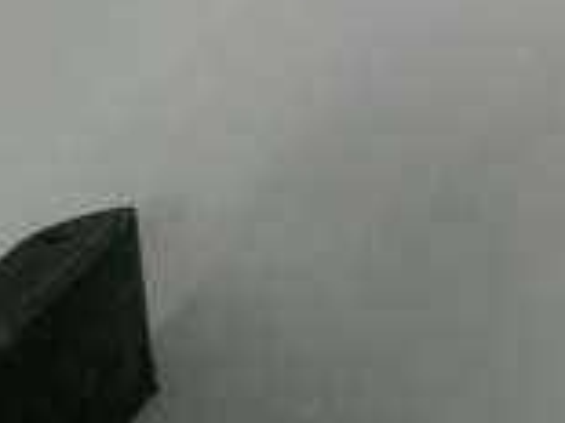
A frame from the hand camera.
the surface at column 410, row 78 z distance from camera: 115 mm
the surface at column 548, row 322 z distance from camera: 98 mm
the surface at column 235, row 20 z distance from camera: 124 mm
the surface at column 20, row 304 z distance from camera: 70 mm
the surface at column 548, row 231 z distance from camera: 103 mm
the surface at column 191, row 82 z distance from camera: 121 mm
